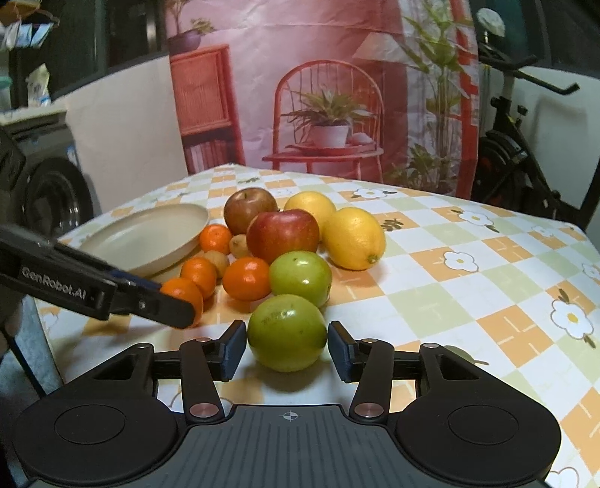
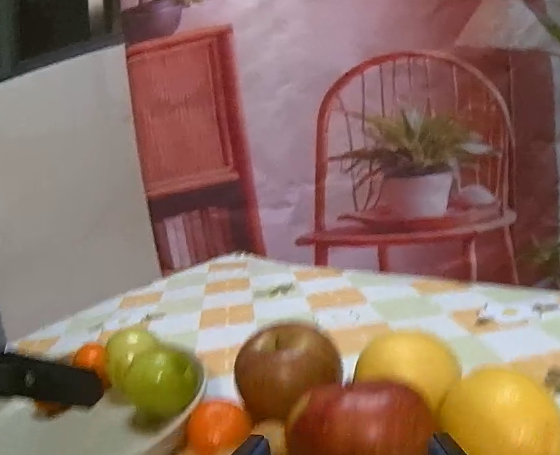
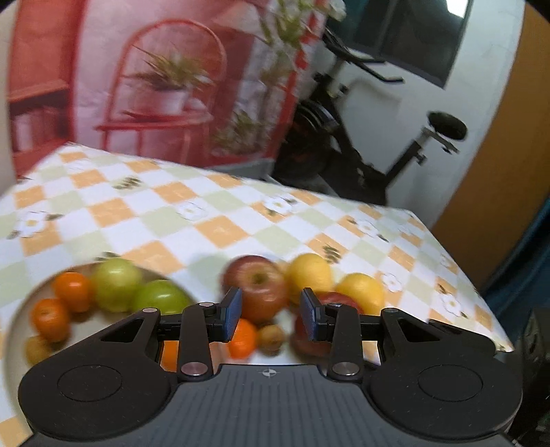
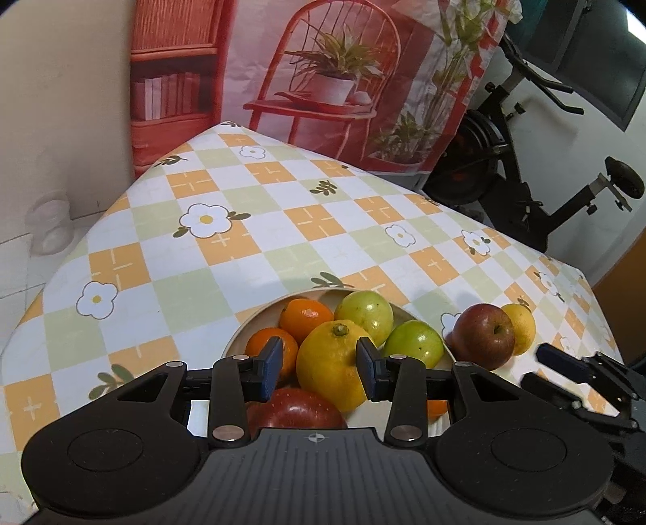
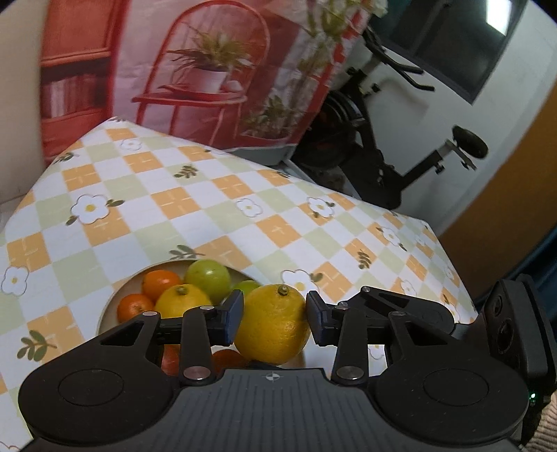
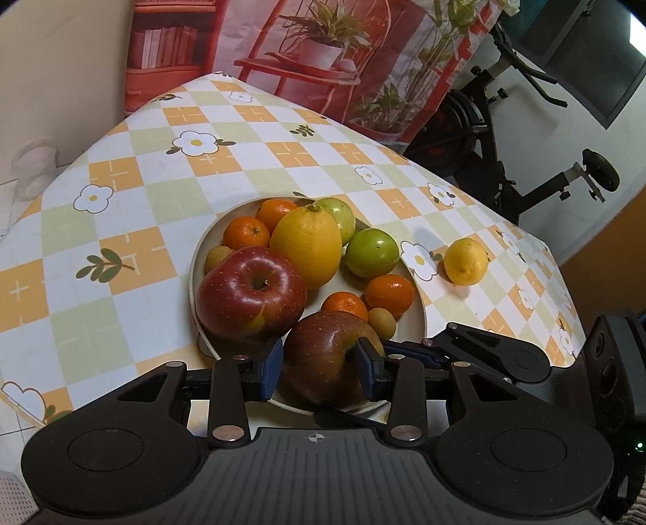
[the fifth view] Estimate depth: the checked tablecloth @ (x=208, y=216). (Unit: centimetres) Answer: Approximately 35.8 cm
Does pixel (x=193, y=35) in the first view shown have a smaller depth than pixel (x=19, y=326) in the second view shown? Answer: Yes
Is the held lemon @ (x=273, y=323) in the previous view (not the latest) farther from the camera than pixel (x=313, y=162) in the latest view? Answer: No
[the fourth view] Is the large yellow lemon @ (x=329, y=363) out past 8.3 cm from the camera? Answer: Yes
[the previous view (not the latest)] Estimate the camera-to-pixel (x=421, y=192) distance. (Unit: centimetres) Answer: Approximately 137.6 cm
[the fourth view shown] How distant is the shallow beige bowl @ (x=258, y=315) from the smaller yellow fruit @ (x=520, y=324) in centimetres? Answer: Approximately 25.7 cm
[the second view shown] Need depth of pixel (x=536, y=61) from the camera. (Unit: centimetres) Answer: Approximately 92.2 cm
